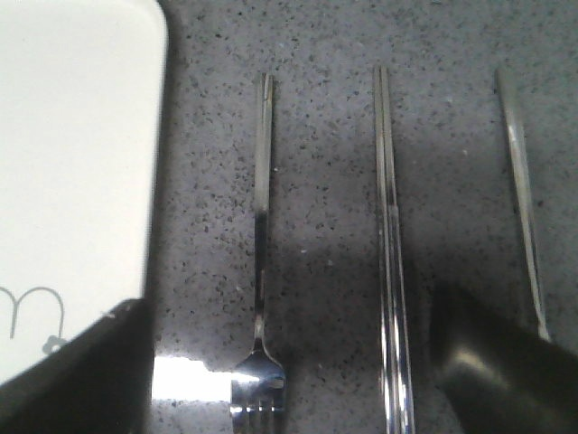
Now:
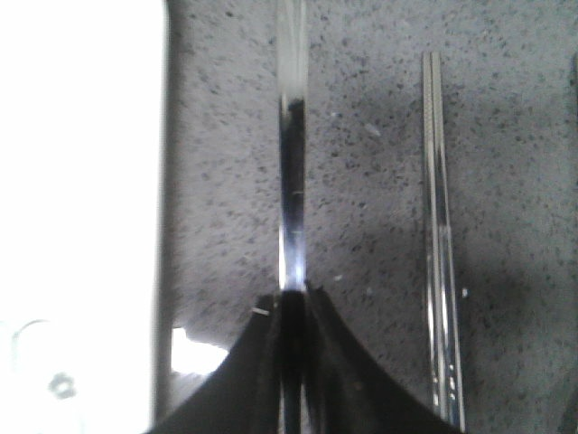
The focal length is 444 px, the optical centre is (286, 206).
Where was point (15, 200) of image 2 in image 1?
[29, 182]
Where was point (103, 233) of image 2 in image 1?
[103, 211]
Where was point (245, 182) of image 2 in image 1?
[227, 169]
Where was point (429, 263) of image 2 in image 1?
[380, 236]
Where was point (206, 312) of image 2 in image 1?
[189, 280]
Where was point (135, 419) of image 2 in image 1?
hidden
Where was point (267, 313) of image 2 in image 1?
on the gripper
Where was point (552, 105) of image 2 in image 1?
[480, 109]
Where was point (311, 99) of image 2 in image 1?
[283, 102]
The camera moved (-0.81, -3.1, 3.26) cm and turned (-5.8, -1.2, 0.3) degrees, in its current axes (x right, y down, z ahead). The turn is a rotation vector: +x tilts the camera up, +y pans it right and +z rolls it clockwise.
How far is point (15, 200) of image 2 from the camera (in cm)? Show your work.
Same point in image 1: (29, 182)
Lens distortion: small
Without the rotation = (29, 182) rotated by (5.8, 1.2, -0.3) degrees = (38, 138)
Disparity in y = 138 - 200 = -62 px
Pixels from centre = 138 - 206 = -68 px
Depth = (focal length × move down - pixels from centre × move ahead) / disparity = (444 × (-3.1) - (-68) × 3.26) / (-62) = (-1376.4 - (-221.68)) / (-62) = -1154.72 / (-62) = 18.6 cm
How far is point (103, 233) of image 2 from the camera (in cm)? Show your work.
Same point in image 1: (103, 211)
Lens distortion: small
Without the rotation = (103, 211) rotated by (5.8, 1.2, -0.3) degrees = (113, 167)
Disparity in y = 167 - 233 = -66 px
Pixels from centre = 167 - 206 = -39 px
Depth = (focal length × move down - pixels from centre × move ahead) / disparity = (444 × (-3.1) - (-39) × 3.26) / (-66) = (-1376.4 - (-127.14)) / (-66) = -1249.26 / (-66) = 18.9 cm
